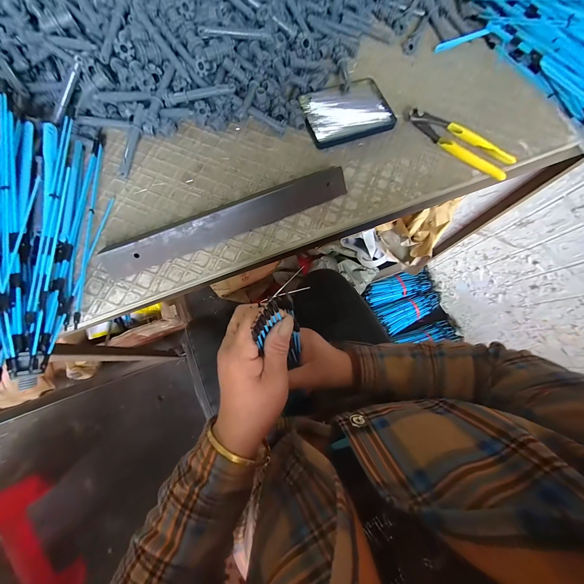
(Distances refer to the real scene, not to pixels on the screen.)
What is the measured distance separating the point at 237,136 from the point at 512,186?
2.482ft

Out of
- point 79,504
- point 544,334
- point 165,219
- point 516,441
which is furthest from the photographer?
point 79,504

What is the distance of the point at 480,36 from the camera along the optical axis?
17.13 inches

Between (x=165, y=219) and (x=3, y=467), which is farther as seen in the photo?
(x=3, y=467)

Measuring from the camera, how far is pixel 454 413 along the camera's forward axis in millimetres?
213

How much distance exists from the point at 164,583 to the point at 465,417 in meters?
0.274

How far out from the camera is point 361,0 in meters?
0.425

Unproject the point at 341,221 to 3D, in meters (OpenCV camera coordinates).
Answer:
(0.067, -0.095, 0.343)

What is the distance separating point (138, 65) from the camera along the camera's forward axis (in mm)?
329

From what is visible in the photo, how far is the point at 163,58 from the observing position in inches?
13.17

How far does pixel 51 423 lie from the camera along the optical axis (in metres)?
0.917

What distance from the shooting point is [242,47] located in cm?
36.7

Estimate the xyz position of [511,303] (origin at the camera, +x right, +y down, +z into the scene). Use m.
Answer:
(0.695, 0.036, 0.803)

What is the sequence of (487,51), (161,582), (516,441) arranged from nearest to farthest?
(516,441) < (161,582) < (487,51)

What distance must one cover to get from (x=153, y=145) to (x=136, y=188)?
7.3 cm

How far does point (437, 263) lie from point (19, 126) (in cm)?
118.1

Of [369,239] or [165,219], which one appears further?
[369,239]

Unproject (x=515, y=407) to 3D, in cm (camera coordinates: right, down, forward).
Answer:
(20.2, 10.5, 22.9)

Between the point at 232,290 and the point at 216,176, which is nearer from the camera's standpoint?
the point at 216,176

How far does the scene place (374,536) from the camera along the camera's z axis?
0.572 ft

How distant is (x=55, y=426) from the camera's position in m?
0.909

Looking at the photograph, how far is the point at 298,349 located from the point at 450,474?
0.537 feet

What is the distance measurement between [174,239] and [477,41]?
606 mm
